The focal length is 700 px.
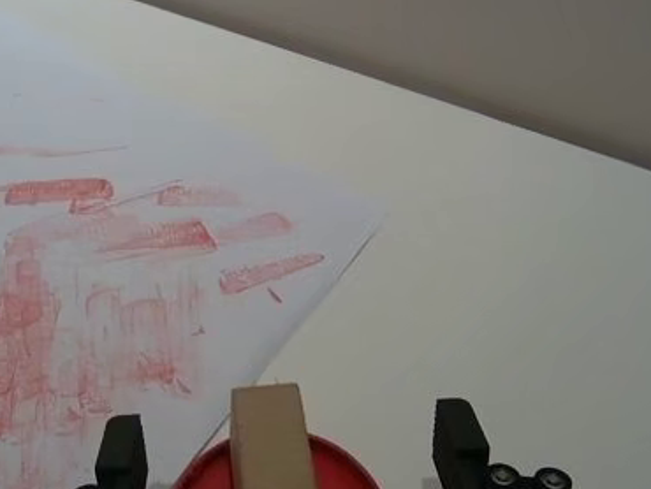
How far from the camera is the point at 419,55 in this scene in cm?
33.9

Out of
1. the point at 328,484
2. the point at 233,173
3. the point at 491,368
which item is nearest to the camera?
the point at 328,484

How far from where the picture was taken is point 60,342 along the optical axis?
0.755 feet

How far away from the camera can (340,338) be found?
0.25 m

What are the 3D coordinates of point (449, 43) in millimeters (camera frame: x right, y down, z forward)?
(57, -94, 329)

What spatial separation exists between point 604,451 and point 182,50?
260mm

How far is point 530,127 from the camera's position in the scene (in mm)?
342

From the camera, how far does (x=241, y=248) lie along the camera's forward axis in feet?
0.88

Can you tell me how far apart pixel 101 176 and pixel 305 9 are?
13.7cm

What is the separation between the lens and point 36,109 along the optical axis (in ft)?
1.01

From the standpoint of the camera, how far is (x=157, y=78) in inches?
13.02

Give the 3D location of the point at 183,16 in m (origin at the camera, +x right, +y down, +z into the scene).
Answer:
(-0.076, -0.122, 0.365)

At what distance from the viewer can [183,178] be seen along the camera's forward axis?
0.951 ft

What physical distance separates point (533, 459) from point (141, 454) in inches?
5.07

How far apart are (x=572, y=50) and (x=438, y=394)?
6.54 inches

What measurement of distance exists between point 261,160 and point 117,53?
0.10 m

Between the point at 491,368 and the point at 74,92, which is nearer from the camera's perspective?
the point at 491,368

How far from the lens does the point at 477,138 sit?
324mm

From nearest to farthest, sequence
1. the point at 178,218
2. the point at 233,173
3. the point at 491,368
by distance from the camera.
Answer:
the point at 491,368 → the point at 178,218 → the point at 233,173

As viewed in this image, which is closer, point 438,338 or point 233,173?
point 438,338

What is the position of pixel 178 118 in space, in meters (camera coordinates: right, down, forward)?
(-0.067, -0.058, 0.314)

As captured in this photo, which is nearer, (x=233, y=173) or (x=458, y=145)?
(x=233, y=173)

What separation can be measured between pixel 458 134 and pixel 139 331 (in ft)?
0.56
